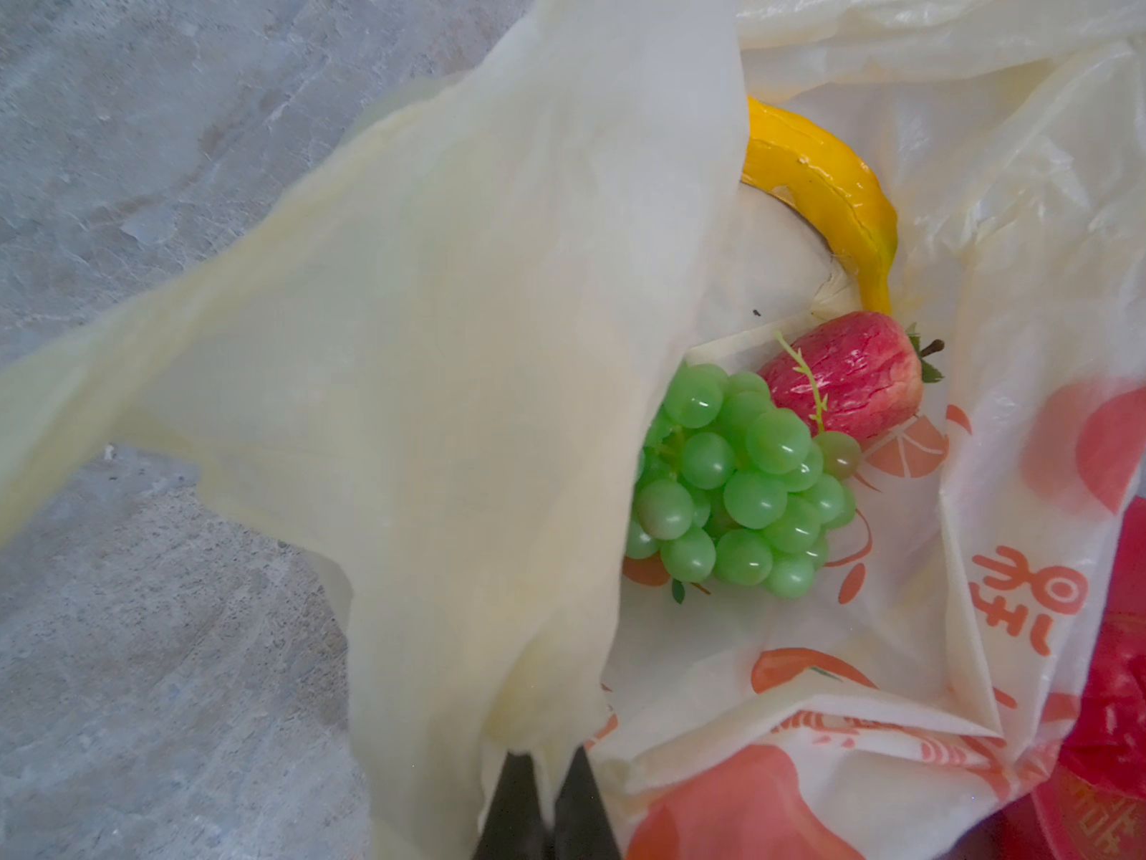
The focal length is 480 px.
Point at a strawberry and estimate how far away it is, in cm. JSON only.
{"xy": [863, 356], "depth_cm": 18.3}
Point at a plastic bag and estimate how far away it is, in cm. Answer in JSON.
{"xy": [1040, 171], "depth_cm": 16.4}
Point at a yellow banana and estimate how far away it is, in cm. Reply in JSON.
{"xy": [806, 168], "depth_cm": 22.5}
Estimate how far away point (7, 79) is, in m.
0.169
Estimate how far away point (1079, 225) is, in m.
0.154
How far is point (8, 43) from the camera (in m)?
0.172
